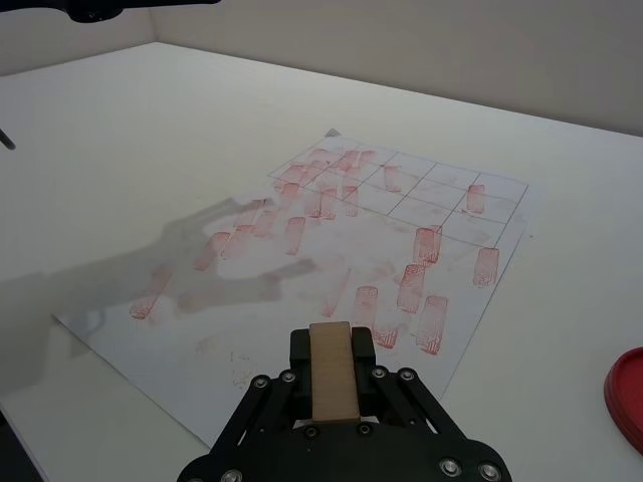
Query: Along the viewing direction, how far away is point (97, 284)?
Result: Roughly 24.1 centimeters from the viewpoint.
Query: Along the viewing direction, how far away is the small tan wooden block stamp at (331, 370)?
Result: Roughly 14.8 centimeters from the viewpoint.
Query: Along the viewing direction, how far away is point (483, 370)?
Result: Roughly 19.2 centimeters from the viewpoint.
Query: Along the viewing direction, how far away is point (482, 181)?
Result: Roughly 32.0 centimeters from the viewpoint.
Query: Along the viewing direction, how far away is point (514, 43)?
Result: Roughly 39.3 centimeters from the viewpoint.
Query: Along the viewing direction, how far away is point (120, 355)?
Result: Roughly 20.0 centimeters from the viewpoint.
